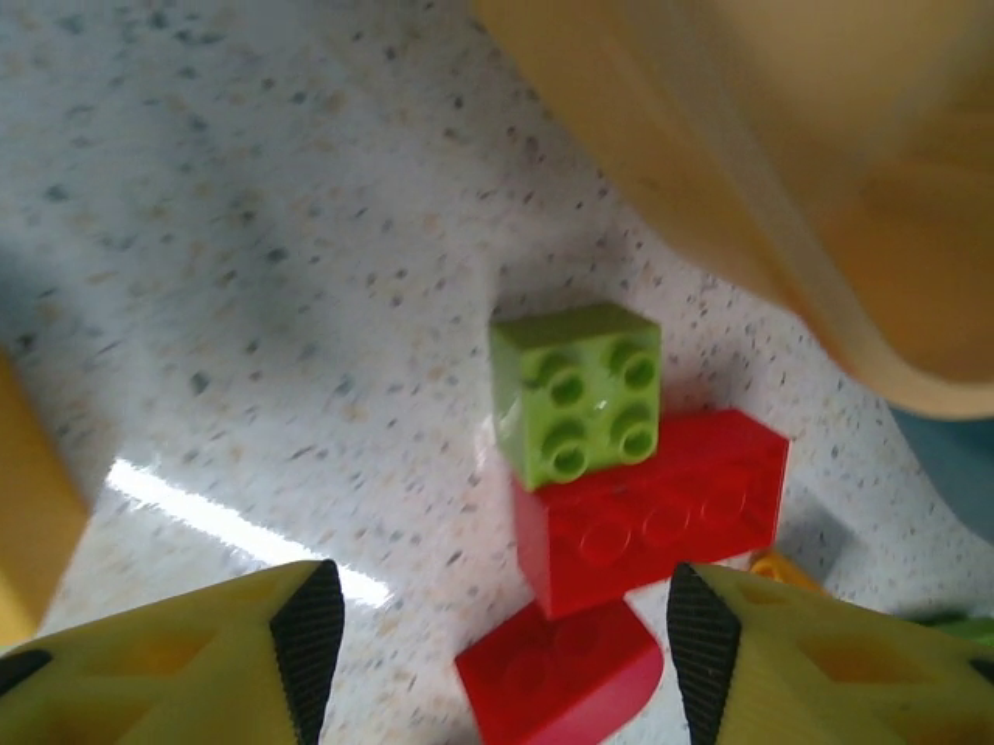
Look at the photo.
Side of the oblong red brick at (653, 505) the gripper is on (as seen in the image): left
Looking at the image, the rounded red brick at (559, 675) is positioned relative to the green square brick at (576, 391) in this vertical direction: down.
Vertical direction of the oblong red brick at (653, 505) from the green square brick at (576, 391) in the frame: down
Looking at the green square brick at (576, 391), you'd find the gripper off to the left in this shot.
